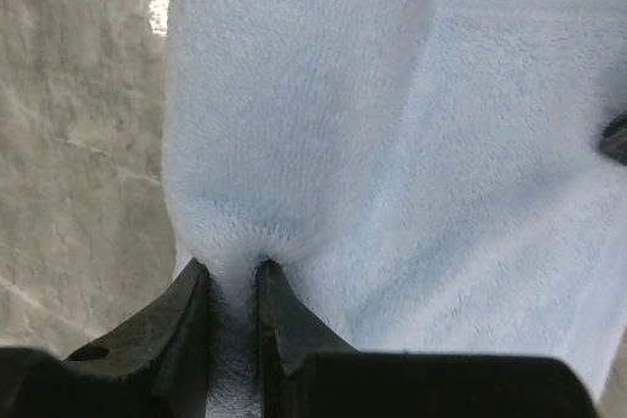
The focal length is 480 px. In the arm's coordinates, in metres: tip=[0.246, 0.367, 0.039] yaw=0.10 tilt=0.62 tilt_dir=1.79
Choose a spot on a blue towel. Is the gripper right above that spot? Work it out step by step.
Blue towel: pixel (386, 119)
Spot straight below the gripper: (235, 266)
Error right in the image ≈ 0.046 m
Error up in the image ≈ 0.044 m
Image right, in the arm's axes = (cos(yaw), sin(yaw)) = (cos(0.10), sin(0.10)) = (0.995, 0.100)
Image up, in the arm's axes = (-sin(yaw), cos(yaw)) = (-0.100, 0.995)
Move = error right × image right + error up × image up = 0.046 × (0.995, 0.100) + 0.044 × (-0.100, 0.995) = (0.041, 0.048) m
New position = tip + move = (0.246, 0.367) + (0.041, 0.048) = (0.287, 0.415) m
Distance to move = √(0.041² + 0.048²) = 0.063 m
Lined up (within 0.02 m)? 0.063 ≥ 0.02, so no
